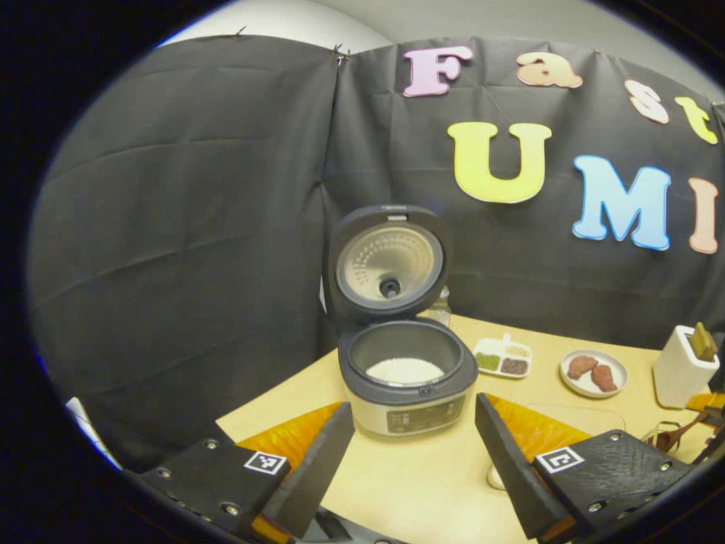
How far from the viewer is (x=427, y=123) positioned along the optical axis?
78.9 centimetres

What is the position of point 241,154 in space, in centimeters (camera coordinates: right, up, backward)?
(-46.6, 47.8, -79.3)

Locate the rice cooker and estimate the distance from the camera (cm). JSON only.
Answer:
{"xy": [408, 374], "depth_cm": 50.9}

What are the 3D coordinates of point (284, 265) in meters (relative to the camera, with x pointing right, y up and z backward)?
(-0.308, 0.030, -0.984)

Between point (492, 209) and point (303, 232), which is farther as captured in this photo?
point (303, 232)

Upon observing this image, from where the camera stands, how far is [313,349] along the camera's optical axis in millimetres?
1096

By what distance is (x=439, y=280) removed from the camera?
52.7cm

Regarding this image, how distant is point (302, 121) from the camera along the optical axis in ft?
3.014

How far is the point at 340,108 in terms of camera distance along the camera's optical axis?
3.096 feet

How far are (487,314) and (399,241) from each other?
0.582 metres

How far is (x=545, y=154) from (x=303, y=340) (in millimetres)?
1213

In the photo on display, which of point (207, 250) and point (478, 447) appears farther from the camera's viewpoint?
point (207, 250)

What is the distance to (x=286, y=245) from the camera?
0.982 meters

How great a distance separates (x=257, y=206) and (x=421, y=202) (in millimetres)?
600

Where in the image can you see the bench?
(412, 492)

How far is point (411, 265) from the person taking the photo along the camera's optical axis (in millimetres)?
520

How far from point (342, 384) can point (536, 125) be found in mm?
1037

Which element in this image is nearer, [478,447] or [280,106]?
[478,447]

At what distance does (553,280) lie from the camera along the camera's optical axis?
0.680 m
